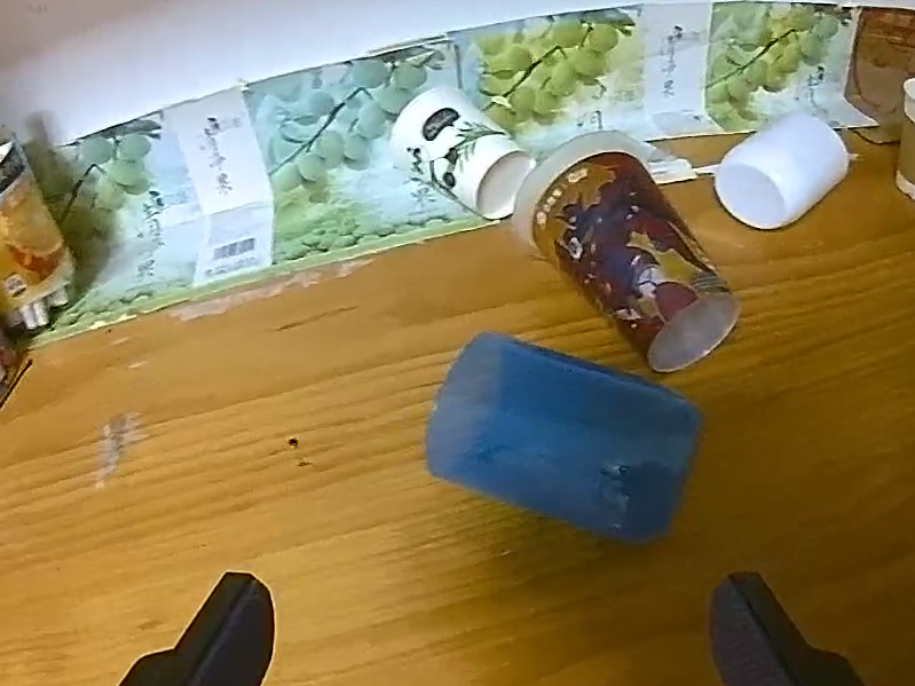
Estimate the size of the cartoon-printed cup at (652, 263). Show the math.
True size ≈ 13.2 cm
Edge pixels: (547, 157), (724, 336)
Size in the image = √((724 - 547)² + (336 - 157)²) = 252 px
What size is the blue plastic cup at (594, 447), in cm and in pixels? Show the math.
True size ≈ 10.2 cm
Edge pixels: (438, 396), (685, 478)
Size in the image = √((685 - 438)² + (478 - 396)²) = 260 px
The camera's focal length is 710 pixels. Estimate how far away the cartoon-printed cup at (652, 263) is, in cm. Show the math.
Distance = focal length × true size / size in the image = 710 × 13.2 / 252 = 37.2 cm
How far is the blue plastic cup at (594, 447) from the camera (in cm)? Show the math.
Distance = focal length × true size / size in the image = 710 × 10.2 / 260 = 27.9 cm
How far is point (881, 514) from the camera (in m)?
0.284
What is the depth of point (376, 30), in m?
0.446
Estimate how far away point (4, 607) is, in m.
0.290
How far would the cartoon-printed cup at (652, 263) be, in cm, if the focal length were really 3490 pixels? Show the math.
Distance = focal length × true size / size in the image = 3490 × 13.2 / 252 = 182.8 cm
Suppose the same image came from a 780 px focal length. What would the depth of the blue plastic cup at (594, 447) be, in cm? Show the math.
Distance = focal length × true size / size in the image = 780 × 10.2 / 260 = 30.6 cm
